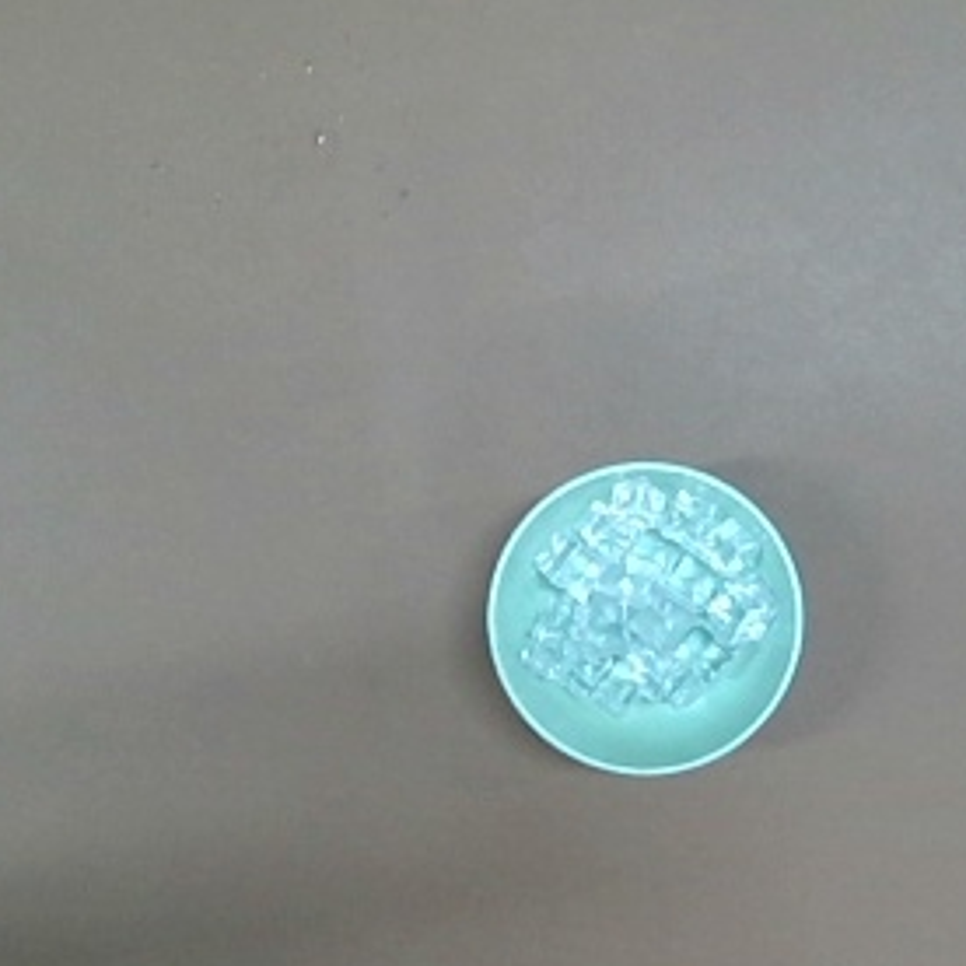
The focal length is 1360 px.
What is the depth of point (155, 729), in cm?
63.7
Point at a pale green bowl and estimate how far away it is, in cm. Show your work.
Pixel: (526, 663)
Edge pixels: (488, 619), (803, 619)
Size in pixels = 803 − 488 = 315 px
True size ≈ 13.7 cm
Distance from the camera = focal length × true size / size in pixels = 1360 × 13.7 / 315 = 59.1 cm
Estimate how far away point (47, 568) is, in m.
0.62
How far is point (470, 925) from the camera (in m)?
0.65
